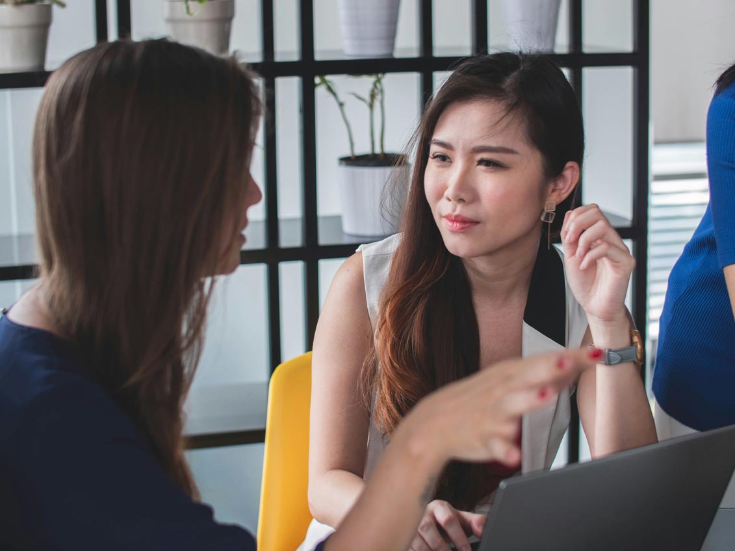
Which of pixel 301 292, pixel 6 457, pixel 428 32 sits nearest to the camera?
pixel 6 457

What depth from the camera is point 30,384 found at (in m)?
0.90

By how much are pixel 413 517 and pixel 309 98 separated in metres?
1.56

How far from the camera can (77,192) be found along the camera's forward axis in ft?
3.03

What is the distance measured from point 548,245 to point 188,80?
0.92 metres

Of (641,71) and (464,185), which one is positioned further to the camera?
(641,71)

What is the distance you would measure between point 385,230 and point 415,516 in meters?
1.55

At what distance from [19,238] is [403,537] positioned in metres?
1.87

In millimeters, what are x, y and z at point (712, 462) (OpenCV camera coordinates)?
(380, 207, 1032)

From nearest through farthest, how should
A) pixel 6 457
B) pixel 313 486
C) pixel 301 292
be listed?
pixel 6 457 < pixel 313 486 < pixel 301 292

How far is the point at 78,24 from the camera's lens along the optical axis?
8.35 ft

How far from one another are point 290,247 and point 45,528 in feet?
4.85

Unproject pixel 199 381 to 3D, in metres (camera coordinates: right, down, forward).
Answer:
(-0.49, 0.31, 2.72)

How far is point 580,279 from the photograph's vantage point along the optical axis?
1555mm

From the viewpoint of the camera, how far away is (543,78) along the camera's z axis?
1635mm

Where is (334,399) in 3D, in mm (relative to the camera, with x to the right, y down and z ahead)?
(-55, 205, 1552)

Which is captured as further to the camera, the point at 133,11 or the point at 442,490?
the point at 133,11

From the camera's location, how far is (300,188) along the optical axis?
2.45m

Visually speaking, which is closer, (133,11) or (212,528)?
(212,528)

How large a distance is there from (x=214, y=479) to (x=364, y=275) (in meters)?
1.42

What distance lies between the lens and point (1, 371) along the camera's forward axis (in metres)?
0.92

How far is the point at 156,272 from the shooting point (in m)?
0.96

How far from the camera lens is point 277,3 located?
2617 mm
